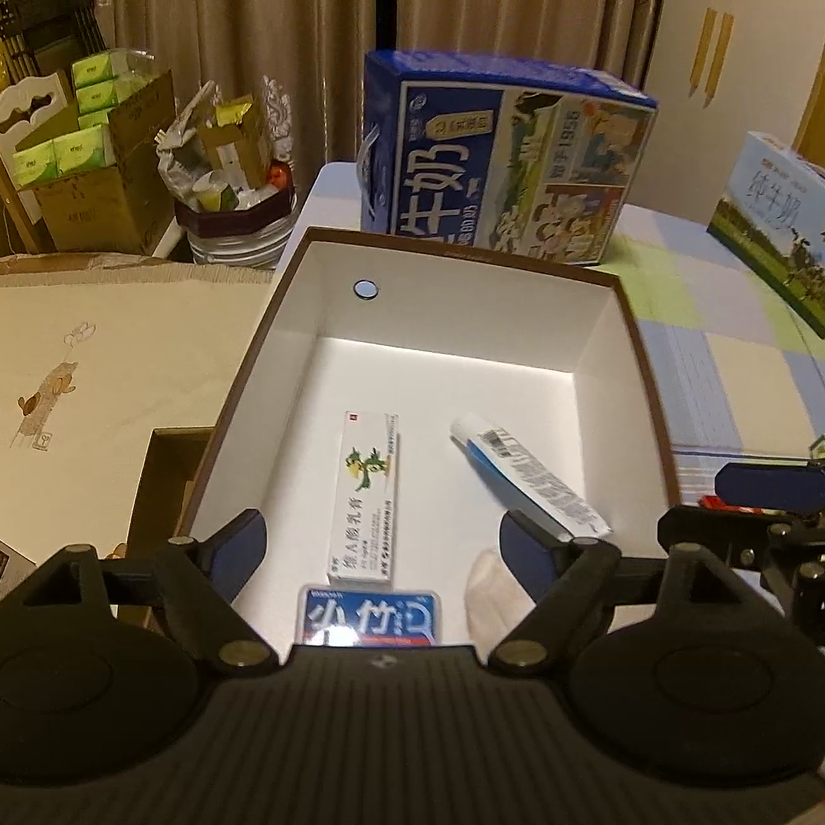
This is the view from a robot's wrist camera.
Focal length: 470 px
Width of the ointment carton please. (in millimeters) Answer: 39 millimeters
